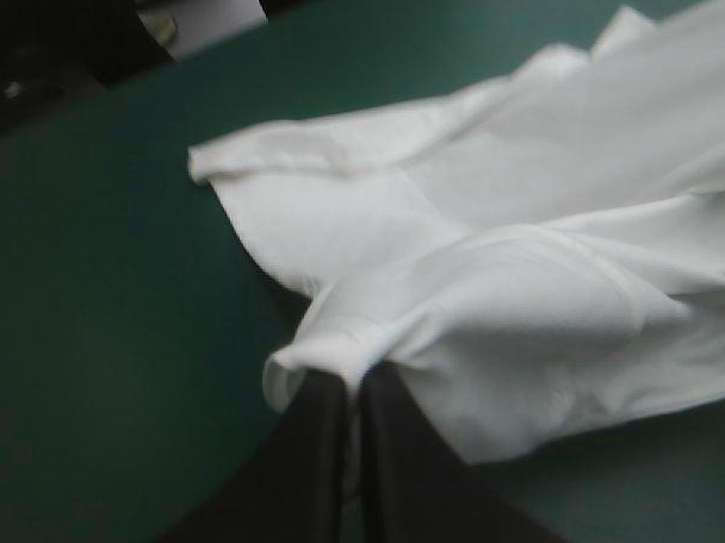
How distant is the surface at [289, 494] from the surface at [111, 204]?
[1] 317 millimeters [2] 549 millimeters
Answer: 2
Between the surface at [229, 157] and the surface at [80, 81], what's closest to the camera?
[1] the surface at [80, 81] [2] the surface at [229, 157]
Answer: 2
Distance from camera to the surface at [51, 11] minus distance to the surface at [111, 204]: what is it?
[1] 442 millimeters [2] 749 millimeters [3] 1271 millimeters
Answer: 2
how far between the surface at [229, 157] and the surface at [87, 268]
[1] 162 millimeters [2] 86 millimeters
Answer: 1
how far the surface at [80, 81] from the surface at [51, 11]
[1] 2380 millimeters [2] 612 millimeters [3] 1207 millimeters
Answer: 2
